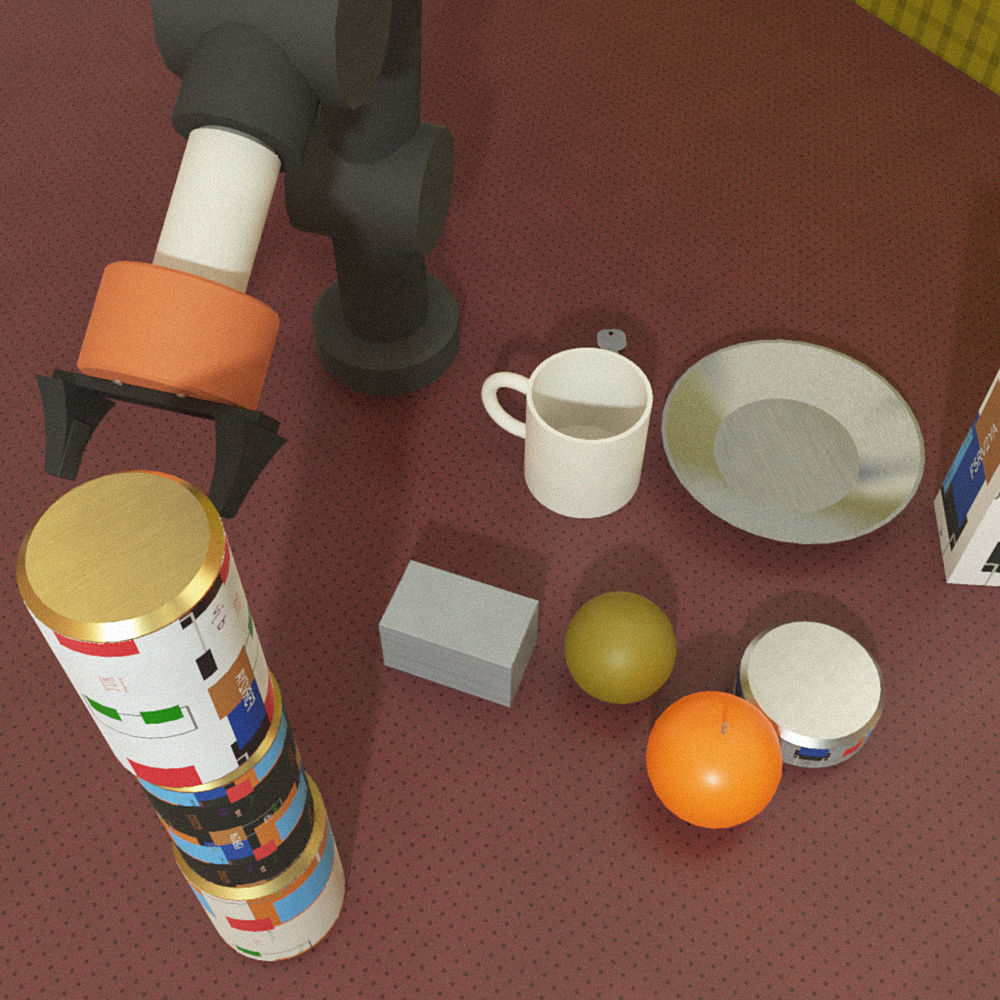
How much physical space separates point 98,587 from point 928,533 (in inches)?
23.80

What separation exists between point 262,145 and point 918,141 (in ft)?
2.313

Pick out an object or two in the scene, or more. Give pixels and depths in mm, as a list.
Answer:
- block (459, 632): 723 mm
- mug (585, 411): 863 mm

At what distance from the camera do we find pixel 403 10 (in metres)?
0.703

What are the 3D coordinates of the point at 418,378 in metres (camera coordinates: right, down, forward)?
(-0.058, -0.087, 0.886)

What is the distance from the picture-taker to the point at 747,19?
1171mm

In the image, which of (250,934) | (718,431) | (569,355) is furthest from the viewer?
(718,431)

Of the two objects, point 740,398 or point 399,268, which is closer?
point 399,268

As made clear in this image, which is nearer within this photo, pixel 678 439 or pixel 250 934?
pixel 250 934

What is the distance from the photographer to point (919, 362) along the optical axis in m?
0.917

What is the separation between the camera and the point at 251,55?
55.0cm

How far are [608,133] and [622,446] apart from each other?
1.339 feet

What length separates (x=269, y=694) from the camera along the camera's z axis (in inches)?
18.89

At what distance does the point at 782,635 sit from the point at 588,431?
213 millimetres

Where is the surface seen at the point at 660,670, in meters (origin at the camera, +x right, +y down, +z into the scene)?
(0.093, 0.099, 0.715)

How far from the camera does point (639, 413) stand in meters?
0.823

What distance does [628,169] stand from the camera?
41.09 inches

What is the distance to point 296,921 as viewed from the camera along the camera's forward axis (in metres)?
0.622
